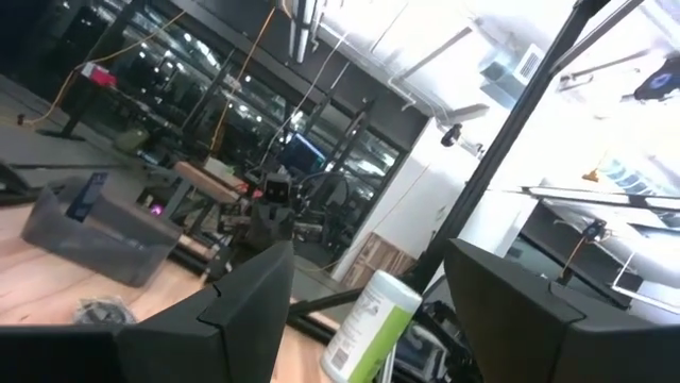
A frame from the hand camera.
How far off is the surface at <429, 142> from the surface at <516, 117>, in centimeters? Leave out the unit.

333.9

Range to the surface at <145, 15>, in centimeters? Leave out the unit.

393.2

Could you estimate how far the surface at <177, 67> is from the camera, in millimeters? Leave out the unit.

3934

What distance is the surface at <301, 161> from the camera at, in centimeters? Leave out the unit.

320.3

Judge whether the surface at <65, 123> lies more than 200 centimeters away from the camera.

Yes

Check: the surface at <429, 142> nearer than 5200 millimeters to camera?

Yes

